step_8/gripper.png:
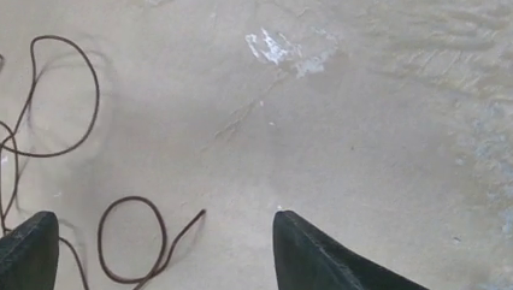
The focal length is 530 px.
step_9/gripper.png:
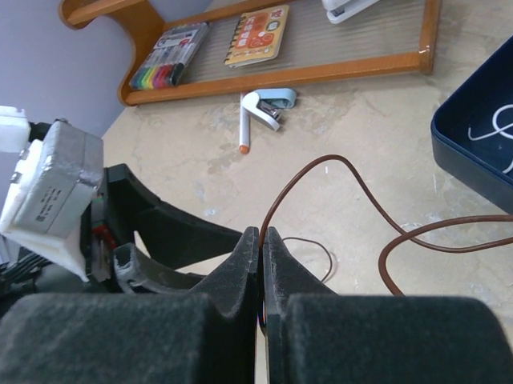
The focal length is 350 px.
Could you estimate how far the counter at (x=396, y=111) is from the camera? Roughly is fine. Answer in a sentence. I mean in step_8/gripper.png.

That's 240 mm.

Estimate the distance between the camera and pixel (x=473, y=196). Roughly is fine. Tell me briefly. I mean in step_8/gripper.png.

Depth: 222 mm.

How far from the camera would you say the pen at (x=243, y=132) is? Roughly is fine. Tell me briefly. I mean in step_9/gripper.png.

Around 468 mm.

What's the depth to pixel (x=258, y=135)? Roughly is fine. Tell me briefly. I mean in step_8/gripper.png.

262 mm or so.

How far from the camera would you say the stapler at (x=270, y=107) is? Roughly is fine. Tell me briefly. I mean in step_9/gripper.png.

Depth: 447 mm.

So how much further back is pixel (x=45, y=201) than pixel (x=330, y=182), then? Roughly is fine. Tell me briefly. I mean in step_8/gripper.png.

Looks like 61 mm.

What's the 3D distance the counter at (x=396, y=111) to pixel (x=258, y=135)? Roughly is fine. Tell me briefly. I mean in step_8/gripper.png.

Roughly 64 mm.

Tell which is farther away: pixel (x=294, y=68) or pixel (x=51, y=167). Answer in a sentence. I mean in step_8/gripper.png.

I think pixel (x=51, y=167).

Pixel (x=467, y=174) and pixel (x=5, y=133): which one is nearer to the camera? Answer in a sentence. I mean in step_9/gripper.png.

That would be pixel (x=5, y=133).

